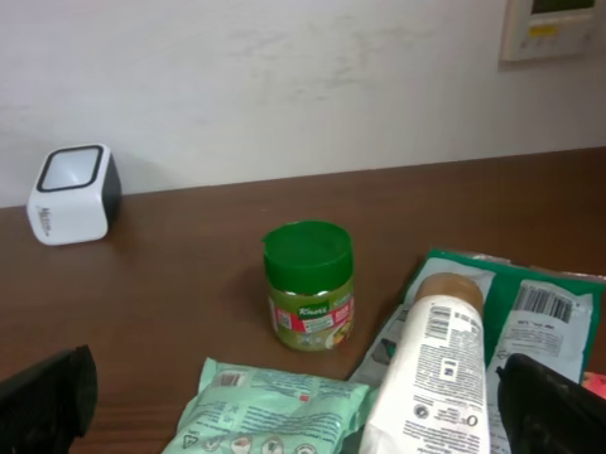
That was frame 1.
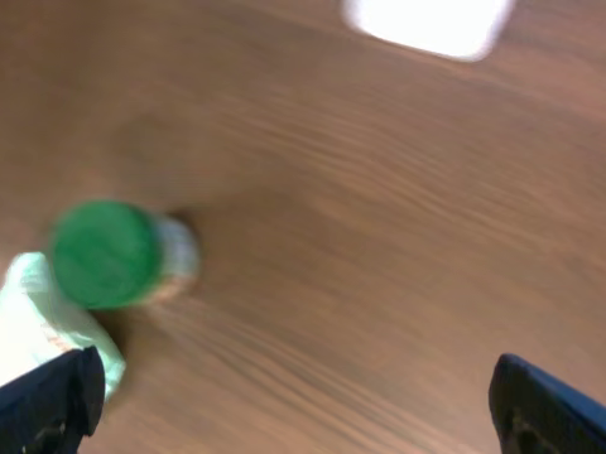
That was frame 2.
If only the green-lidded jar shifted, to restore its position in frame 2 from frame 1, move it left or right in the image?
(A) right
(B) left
B
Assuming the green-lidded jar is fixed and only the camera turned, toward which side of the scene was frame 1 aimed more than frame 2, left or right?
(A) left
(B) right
A
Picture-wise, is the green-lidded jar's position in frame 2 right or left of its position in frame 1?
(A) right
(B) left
B
